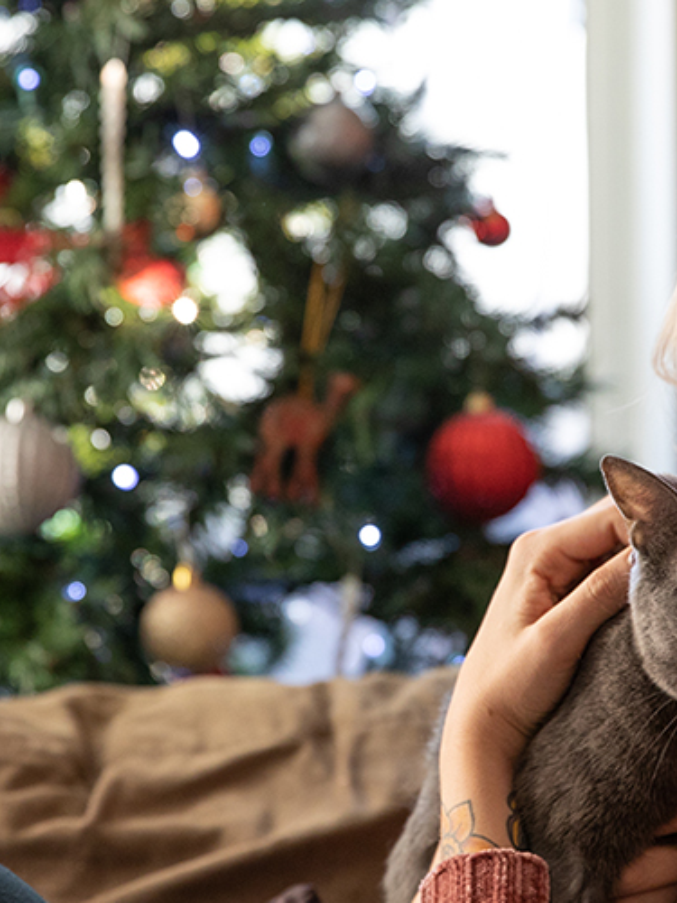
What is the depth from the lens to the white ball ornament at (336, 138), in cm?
242.6
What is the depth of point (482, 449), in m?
2.447
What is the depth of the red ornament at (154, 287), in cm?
232.0
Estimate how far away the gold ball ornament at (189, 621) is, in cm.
235.7
